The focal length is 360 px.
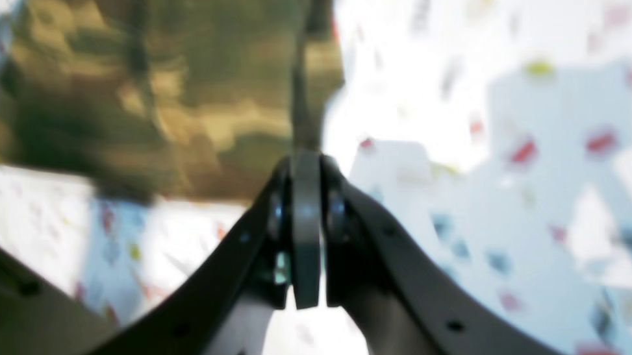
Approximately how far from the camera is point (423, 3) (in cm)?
14.8

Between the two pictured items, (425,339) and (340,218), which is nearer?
(425,339)

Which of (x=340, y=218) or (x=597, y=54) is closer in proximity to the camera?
(x=340, y=218)

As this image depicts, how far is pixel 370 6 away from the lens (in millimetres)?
156

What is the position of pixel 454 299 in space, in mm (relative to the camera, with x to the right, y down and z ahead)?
(24, 22, 62)

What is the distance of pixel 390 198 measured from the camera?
0.151m

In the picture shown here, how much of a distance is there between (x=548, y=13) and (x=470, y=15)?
0.027 meters

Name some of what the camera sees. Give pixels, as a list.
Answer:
- blurred shirt (157, 70)

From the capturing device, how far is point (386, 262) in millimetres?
71

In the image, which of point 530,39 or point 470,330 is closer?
point 470,330

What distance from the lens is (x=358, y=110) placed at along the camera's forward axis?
0.516ft

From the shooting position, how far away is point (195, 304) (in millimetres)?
62

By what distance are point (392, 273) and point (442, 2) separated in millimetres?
124

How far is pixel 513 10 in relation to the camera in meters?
0.137

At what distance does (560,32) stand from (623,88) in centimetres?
2.9

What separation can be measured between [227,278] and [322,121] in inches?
4.19

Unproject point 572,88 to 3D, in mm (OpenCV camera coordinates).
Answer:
(93, -32, 129)

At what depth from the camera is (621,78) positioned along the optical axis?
124mm
